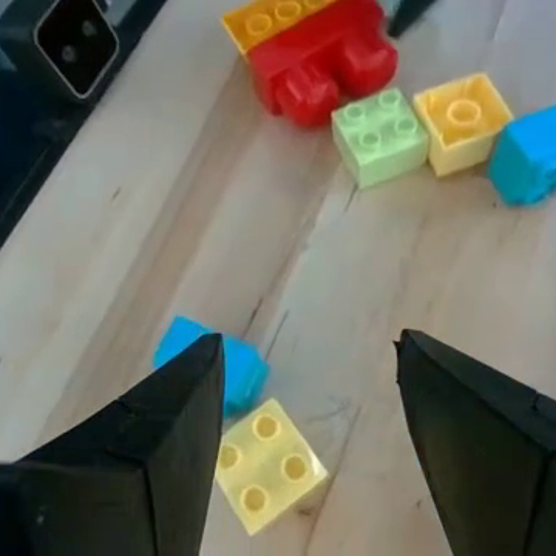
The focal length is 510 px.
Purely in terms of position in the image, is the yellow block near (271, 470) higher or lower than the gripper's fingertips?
lower
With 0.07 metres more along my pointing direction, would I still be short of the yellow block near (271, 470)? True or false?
false
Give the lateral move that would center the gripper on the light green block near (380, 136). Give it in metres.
0.033 to the right
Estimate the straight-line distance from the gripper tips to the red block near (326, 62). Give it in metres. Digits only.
0.169
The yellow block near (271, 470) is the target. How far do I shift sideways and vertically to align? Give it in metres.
0.012 to the left and 0.061 down
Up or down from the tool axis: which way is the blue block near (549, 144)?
up
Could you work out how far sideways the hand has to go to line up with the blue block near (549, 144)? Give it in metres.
0.090 to the right
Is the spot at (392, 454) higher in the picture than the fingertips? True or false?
false
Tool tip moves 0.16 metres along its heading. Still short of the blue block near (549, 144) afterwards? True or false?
false
